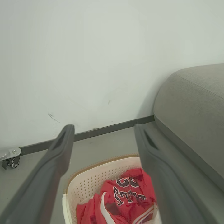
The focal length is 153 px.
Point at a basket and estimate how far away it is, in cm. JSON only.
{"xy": [95, 177], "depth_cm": 47.2}
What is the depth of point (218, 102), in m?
0.47
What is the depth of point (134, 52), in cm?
59.1
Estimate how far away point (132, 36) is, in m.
0.55
